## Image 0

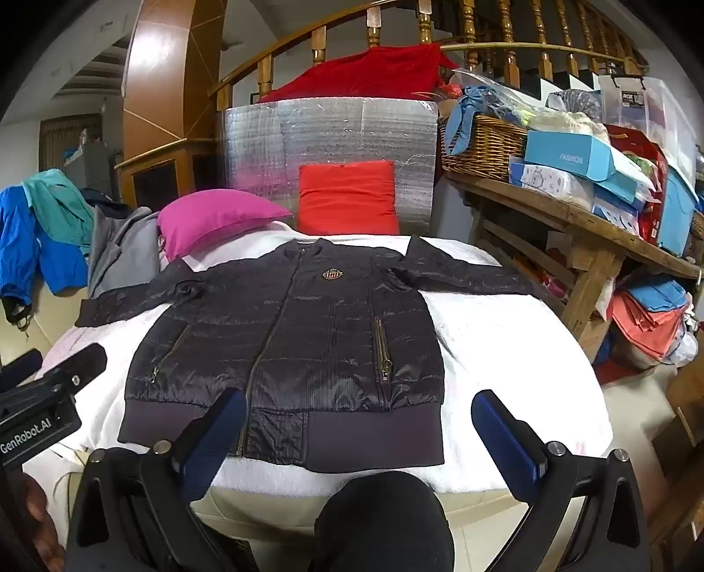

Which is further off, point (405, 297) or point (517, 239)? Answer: It's point (517, 239).
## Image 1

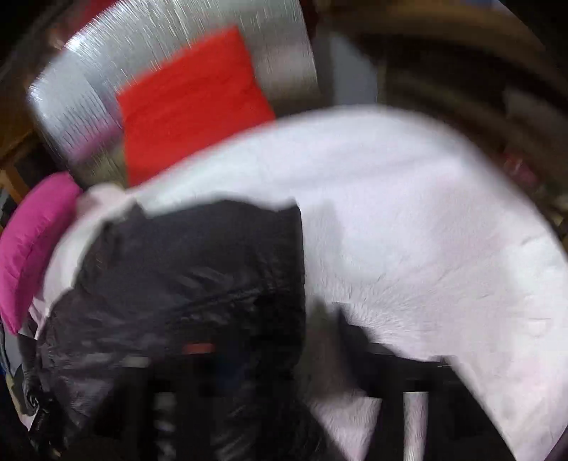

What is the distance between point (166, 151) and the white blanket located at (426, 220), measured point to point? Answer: Just about 498 mm.
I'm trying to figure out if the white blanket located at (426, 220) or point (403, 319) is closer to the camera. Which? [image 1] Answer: Closer: point (403, 319)
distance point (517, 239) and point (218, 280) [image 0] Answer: About 1044 mm apart.
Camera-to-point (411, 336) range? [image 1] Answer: Depth: 139 mm.
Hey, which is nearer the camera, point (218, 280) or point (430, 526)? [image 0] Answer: Point (430, 526).
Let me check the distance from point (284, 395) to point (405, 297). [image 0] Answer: Straight line: 288 mm.
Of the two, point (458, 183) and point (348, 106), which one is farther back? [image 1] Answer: Point (348, 106) is farther.
